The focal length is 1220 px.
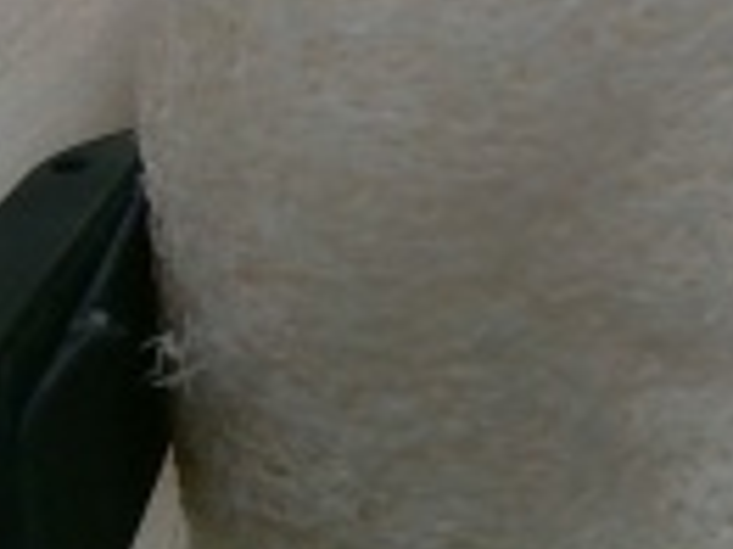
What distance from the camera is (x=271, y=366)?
0.08 meters

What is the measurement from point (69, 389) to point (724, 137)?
0.04 m

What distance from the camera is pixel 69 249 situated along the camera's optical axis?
0.262 feet

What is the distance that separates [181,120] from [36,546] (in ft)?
0.09

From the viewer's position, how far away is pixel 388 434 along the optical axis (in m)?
0.08

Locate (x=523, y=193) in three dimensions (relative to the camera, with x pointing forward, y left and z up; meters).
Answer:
(0.071, -0.009, 0.005)

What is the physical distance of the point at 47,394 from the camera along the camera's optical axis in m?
0.07

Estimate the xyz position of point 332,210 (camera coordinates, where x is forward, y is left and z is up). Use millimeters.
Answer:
(74, 2, 4)

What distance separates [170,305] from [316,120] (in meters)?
0.02

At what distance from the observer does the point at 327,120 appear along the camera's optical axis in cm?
7.3

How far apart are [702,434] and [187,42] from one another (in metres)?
0.04

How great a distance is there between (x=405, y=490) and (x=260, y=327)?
0.044 feet

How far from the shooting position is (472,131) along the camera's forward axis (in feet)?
0.23

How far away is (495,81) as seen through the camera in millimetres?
70

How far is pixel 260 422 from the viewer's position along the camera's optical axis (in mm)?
79

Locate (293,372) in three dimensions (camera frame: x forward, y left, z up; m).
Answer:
(0.077, 0.004, -0.006)

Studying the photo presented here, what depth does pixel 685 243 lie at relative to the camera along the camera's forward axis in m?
0.07
